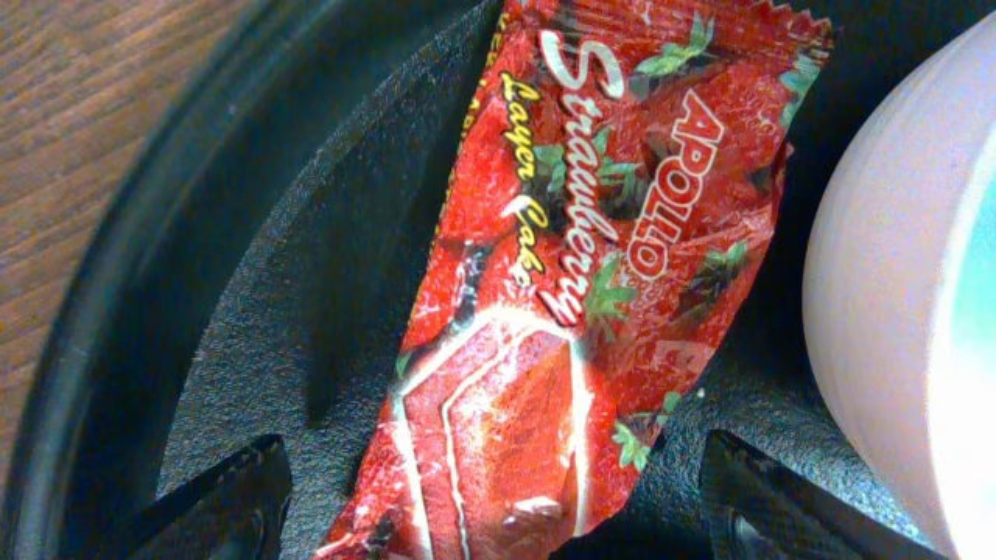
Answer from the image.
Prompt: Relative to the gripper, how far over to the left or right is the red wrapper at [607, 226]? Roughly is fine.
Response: Right by 2 cm

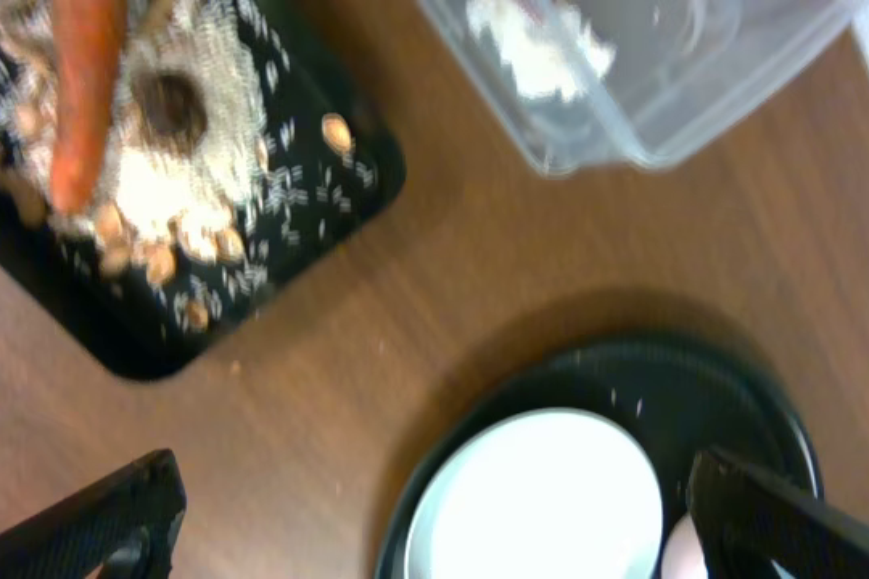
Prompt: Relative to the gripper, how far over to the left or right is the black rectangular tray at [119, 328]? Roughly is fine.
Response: Left by 18 cm

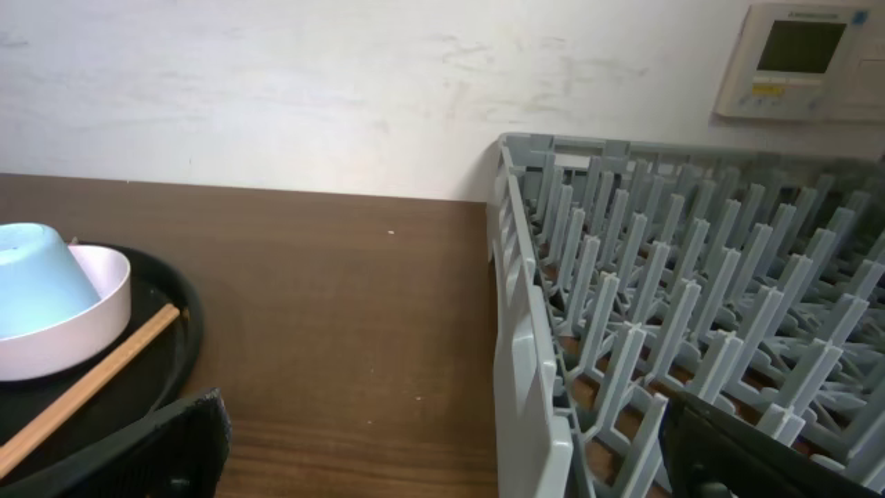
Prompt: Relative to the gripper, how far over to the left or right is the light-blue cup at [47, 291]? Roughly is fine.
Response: Left by 27 cm

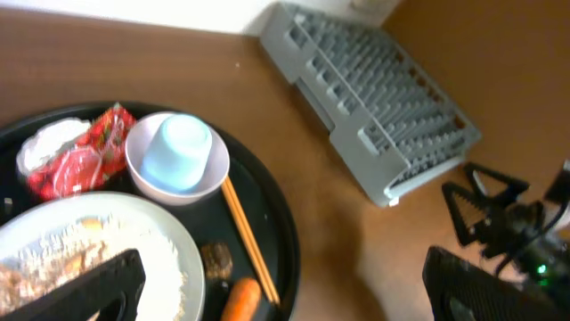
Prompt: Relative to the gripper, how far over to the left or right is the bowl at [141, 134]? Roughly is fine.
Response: Left by 17 cm

